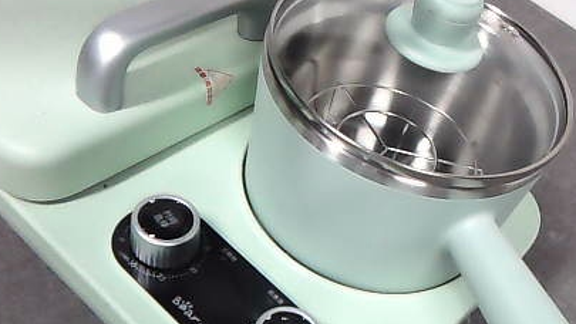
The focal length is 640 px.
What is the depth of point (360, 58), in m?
0.363
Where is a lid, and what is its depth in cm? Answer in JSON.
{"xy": [353, 60], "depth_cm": 36.3}
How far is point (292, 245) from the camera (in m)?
0.339
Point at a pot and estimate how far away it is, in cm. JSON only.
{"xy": [413, 111], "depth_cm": 37.7}
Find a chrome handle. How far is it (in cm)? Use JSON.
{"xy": [147, 24], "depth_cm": 31.9}
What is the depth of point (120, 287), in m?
0.311
